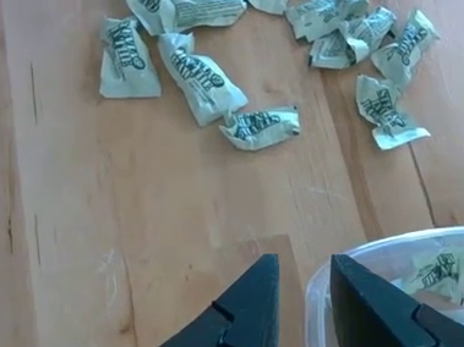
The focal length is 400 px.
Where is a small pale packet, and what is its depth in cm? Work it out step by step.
Pixel: (129, 77)
Edges: (130, 17), (130, 97)
Span in the image = 97 - 17 = 80 px
Physical span ≈ 4.6 cm
Depth = focal length × physical span / span in the image = 400 × 4.6 / 80 = 23.0 cm
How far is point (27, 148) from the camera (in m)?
0.21
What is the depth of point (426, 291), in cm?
22.1
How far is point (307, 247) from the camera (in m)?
0.22
